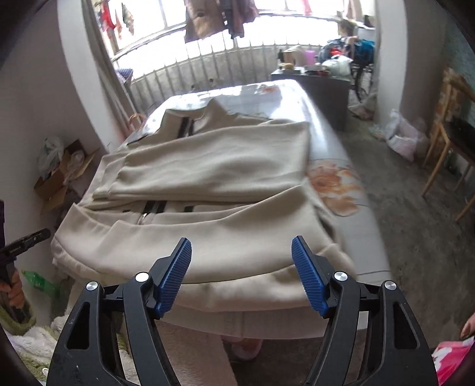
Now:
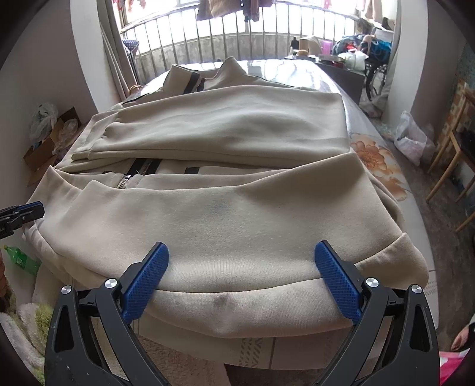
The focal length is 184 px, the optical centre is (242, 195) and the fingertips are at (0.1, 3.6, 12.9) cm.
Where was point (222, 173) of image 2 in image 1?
[209, 210]
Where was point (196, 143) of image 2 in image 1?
[189, 189]
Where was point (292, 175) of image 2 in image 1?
[252, 210]
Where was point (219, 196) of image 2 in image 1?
[207, 227]
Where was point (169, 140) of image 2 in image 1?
[170, 187]
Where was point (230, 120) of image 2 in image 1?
[212, 168]
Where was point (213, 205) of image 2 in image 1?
[203, 234]
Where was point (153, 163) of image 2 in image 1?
[161, 204]
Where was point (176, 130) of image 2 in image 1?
[174, 178]
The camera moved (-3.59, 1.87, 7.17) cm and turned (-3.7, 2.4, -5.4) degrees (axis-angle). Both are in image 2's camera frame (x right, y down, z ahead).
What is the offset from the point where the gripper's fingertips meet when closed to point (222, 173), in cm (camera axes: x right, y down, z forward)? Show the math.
Same point in image 1: (209, 210)
Lens distortion: small
Without the rotation = (209, 210) rotated by (3.7, -2.4, 5.4) degrees = (200, 195)
Parallax in x = 200 - 222 = -22 px
Pixels from centre = 200 - 242 = -42 px
Depth = (focal length * move right - pixels from centre * move ahead) / parallax = (184 * (-3.59) - (-42) * 7.17) / (-22) = (-660.56 - (-301.14)) / (-22) = -359.42 / (-22) = 16.3 cm
Right of the camera = (x - centre x) * depth / focal length = (222 - 242) * 16.3 / 184 = -1.8 cm
Down from the camera = (y - centre y) * depth / focal length = (173 - 195) * 16.3 / 184 = -1.9 cm
Offset = (right, down, depth) - fingertips = (-1.8, -1.9, 16.3) - (0.1, 3.6, 12.9) = (-1.9, -5.5, 3.4) cm
Is that point where the fingertips would close? no
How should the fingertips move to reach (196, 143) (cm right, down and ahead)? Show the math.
Same point in image 1: (189, 189)
Lens distortion: too large to triangulate
Depth by eye ~ 16.7 cm
Right of the camera ~ -4.4 cm
Down from the camera ~ -5.0 cm
Offset = (right, down, depth) - fingertips = (-4.4, -5.0, 16.7) - (0.1, 3.6, 12.9) = (-4.5, -8.6, 3.8) cm
Is that point where the fingertips would close? no
